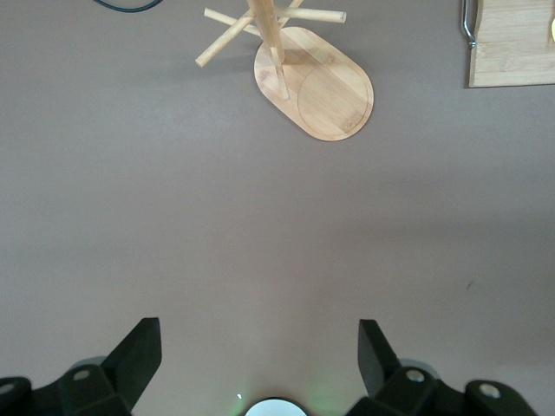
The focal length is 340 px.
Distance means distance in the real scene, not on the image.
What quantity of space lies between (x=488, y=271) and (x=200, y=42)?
667 mm

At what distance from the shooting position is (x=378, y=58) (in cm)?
56.1

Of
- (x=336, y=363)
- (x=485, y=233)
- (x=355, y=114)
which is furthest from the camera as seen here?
(x=336, y=363)

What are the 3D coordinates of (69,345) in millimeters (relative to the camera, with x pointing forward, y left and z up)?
(714, 451, -287)

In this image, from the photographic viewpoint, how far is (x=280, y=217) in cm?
62.8

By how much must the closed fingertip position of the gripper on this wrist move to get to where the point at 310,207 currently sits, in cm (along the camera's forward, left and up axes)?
(45.7, -6.5, 7.0)

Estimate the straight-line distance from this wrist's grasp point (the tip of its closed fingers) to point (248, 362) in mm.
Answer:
594

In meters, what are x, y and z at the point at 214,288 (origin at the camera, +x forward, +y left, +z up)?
(0.666, 0.130, -0.152)

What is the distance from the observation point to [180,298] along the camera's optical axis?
67.6cm

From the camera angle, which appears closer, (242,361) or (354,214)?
(354,214)

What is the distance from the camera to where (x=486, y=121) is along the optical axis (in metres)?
0.572

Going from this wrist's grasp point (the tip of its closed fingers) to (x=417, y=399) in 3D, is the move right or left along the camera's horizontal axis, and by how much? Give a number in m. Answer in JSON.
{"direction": "right", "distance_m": 0.049}

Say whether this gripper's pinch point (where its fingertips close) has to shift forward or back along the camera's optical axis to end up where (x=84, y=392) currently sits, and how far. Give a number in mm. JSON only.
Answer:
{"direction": "back", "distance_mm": 66}

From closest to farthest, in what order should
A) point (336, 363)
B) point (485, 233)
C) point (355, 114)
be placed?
point (355, 114) < point (485, 233) < point (336, 363)

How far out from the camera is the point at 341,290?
0.652 metres

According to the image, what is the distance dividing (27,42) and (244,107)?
15.78 inches

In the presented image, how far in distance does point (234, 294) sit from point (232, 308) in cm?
3.1

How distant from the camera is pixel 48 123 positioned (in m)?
0.616

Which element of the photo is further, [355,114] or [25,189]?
[25,189]

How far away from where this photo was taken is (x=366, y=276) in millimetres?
643

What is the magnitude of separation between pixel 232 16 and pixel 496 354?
0.804 m

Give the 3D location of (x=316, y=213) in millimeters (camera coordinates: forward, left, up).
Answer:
(623, -66, -4)

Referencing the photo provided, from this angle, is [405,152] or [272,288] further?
[272,288]

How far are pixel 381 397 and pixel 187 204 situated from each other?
580 mm

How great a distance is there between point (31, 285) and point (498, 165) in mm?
932

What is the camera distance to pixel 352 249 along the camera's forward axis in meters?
0.633

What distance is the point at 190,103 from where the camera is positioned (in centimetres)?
59.5
